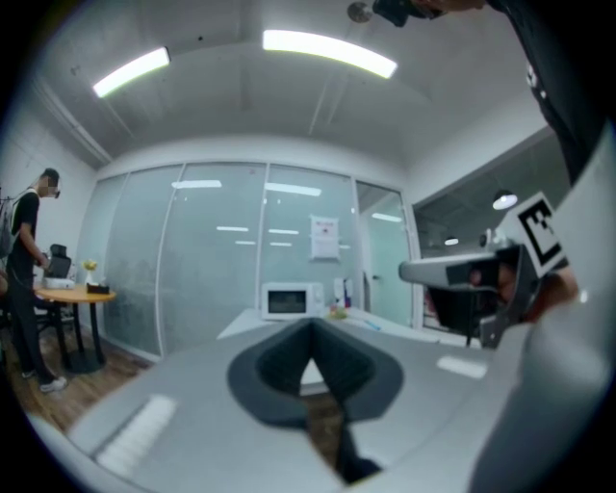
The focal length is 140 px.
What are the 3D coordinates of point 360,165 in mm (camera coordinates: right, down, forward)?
(738, -1186, 1855)

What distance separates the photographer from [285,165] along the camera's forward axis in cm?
156.5

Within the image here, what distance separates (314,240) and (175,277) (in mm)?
1445

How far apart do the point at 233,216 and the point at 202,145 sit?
1.175 m

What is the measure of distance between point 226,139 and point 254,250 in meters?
1.565

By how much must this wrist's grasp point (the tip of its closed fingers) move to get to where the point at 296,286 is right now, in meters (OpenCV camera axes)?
(-0.089, 0.208, 0.845)

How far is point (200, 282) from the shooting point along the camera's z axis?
3.796ft

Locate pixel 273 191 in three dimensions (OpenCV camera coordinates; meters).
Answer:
(-0.380, -0.613, 1.488)

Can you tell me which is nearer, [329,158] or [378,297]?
[329,158]

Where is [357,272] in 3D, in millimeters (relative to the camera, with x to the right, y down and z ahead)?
(527, 275, 1516)

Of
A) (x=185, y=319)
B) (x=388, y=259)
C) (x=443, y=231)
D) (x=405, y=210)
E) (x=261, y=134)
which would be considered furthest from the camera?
(x=443, y=231)

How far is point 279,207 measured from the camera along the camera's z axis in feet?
4.809

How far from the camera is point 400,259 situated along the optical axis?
1.919 meters

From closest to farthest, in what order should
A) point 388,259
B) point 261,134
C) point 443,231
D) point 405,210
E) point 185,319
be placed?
point 185,319
point 261,134
point 405,210
point 388,259
point 443,231

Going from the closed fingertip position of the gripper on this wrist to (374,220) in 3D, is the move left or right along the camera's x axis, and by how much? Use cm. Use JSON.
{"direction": "right", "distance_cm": 97.3}

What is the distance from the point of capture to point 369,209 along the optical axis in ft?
6.507

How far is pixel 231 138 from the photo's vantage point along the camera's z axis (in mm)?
1504

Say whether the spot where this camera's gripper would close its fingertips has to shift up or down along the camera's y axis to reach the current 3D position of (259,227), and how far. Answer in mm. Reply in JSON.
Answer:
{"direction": "up", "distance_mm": 250}

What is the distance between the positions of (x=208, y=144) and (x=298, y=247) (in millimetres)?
1788

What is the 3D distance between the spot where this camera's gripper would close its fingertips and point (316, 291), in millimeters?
874

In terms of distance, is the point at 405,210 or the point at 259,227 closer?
the point at 259,227

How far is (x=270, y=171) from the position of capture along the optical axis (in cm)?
152.6

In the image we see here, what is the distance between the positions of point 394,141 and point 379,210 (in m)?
1.587

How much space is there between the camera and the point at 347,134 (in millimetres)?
1928

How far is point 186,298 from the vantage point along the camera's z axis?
1.094 metres

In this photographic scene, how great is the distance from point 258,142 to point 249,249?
55.59 inches
